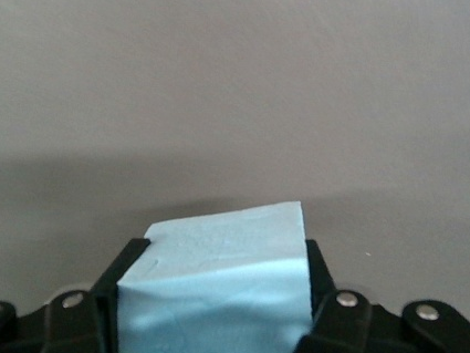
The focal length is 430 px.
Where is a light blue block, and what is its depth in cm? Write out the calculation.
Position in the image: (215, 296)
Opposite edges: (119, 289), (309, 289)
Apparent size = 309 - 119 = 190 px
Physical size ≈ 5.6 cm
Depth = focal length × physical size / apparent size = 430 × 5.6 / 190 = 12.7 cm
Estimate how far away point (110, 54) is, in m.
0.241
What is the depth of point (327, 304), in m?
0.114
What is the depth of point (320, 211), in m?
0.257
